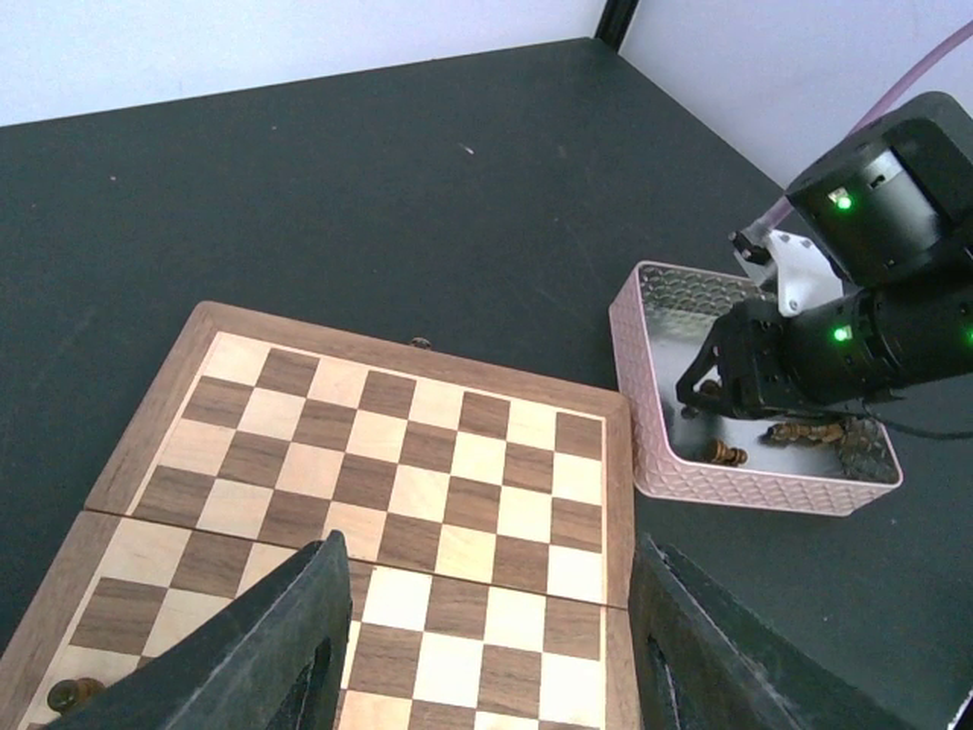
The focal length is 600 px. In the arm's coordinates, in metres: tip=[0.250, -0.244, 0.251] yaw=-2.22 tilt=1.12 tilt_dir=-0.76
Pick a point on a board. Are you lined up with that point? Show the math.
Board: at (447, 653)
Where the gripper would land if lowered vertically: below the picture
Error right in the picture ≈ 0.028 m
Error up in the picture ≈ 0.035 m
Picture right, in the arm's axes = (cos(yaw), sin(yaw)) = (cos(-2.22), sin(-2.22)) = (-0.605, -0.797)
Picture up, in the arm's axes = (-sin(yaw), cos(yaw)) = (0.797, -0.605)
Move = error right × picture right + error up × picture up = 0.028 × (-0.605, -0.797) + 0.035 × (0.797, -0.605) = (0.011, -0.043) m
Target = tip + move = (0.250, -0.244) + (0.011, -0.043) = (0.261, -0.287) m
Distance to move = √(0.011² + (-0.043)²) = 0.044 m
Lined up (within 0.02 m)? 0.044 ≥ 0.02, so no
